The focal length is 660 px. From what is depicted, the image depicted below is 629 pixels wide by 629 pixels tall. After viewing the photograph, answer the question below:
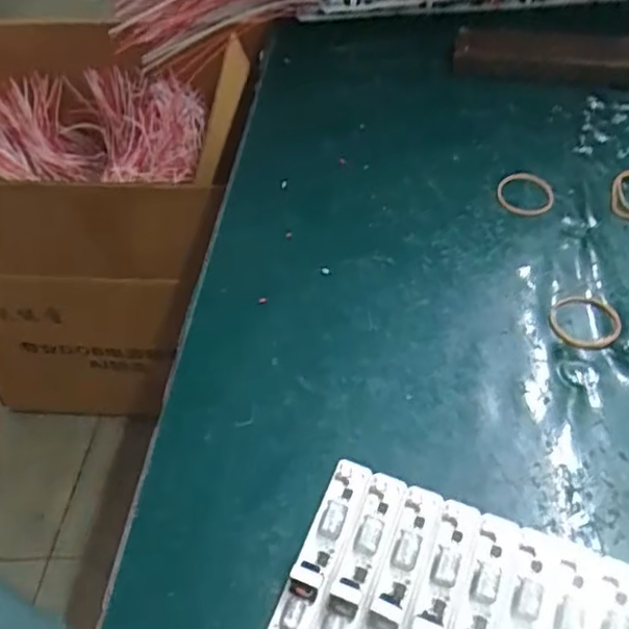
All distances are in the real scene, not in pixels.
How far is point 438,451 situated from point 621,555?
7.6cm

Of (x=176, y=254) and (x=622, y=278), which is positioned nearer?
(x=622, y=278)

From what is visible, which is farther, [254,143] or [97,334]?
[97,334]

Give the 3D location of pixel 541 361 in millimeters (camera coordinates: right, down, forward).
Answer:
(102, 21, 299)

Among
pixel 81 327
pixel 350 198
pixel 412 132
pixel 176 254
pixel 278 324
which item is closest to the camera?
pixel 278 324

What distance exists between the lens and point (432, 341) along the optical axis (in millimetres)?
310

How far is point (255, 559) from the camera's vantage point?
0.253m

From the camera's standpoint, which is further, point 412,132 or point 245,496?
point 412,132

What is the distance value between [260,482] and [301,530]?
27mm

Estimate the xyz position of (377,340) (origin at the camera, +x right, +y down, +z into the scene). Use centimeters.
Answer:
(3.0, 1.2, 31.2)

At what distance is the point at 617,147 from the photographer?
15.17 inches

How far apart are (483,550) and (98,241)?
2.029 ft

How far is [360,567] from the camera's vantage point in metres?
0.249

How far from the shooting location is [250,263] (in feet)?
1.134

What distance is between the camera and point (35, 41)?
0.912 m

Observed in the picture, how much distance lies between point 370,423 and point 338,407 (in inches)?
0.62

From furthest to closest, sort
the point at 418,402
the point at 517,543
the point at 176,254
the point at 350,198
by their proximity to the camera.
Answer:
the point at 176,254 > the point at 350,198 > the point at 418,402 > the point at 517,543

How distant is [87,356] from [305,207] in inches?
27.88

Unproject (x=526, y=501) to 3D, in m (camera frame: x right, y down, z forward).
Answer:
(0.083, 0.073, 0.260)

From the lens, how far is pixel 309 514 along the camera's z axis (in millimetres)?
261

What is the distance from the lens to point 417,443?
27.9 centimetres

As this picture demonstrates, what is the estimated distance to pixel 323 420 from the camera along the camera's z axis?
28.8 cm

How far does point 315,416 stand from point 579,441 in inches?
4.36
